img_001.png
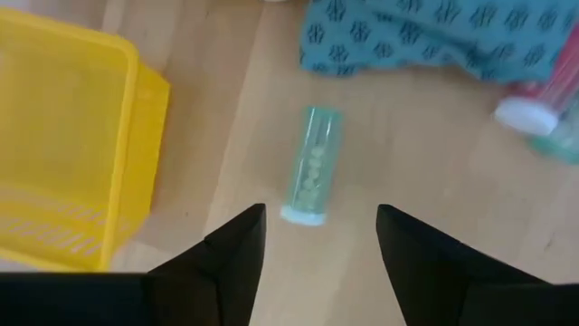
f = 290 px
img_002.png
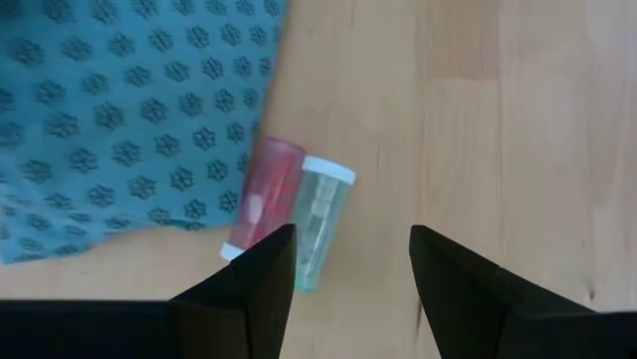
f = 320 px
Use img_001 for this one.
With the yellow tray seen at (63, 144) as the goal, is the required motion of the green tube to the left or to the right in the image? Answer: left
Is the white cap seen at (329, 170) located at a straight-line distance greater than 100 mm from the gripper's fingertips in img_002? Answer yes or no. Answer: no
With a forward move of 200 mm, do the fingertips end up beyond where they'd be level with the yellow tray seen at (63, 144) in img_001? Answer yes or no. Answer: yes
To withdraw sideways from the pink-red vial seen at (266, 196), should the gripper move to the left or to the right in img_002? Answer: right
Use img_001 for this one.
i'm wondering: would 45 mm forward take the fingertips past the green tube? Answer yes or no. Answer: no
